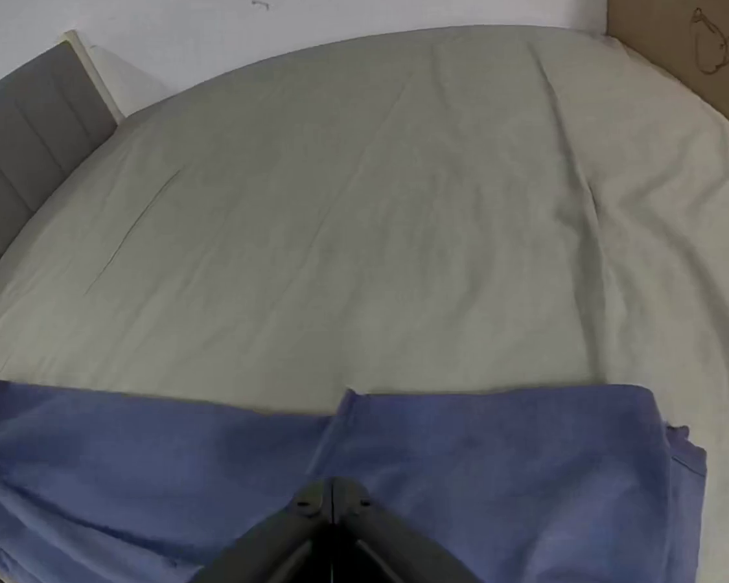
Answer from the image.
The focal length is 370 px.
### I'd like the distance from the camera to the spot at pixel (180, 401).
A) 11cm B) 22cm
B)

### Work out which of the spot at pixel (369, 65) and the spot at pixel (523, 392) is closer to the camera.
A) the spot at pixel (523, 392) B) the spot at pixel (369, 65)
A)

### Work out how far the spot at pixel (385, 325) is from the spot at pixel (180, 401).
A) 15cm B) 24cm
A)

### From the camera, how far is the spot at pixel (385, 325)?
A) 14cm B) 39cm C) 8cm D) 23cm
D)

### Estimate how far from the lens the spot at pixel (387, 374) is.
A) 34cm B) 13cm C) 8cm D) 21cm
D)

